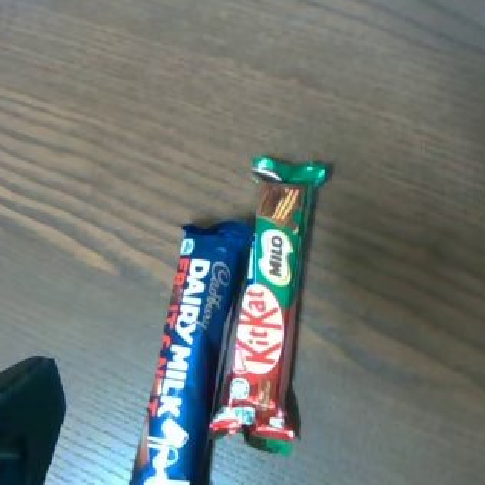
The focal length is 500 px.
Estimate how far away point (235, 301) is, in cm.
24.5
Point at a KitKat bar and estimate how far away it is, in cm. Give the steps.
Position in the image: (249, 413)
Endpoints: (250, 443), (286, 164)
Span in pixels = sqrt((286 - 250)^2 + (443 - 164)^2) = 281 px
True span: about 13.7 cm
Distance from the camera = focal length * true span / span in pixels = 500 * 13.7 / 281 = 24.4 cm
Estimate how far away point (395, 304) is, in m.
0.255
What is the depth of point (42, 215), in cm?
28.1
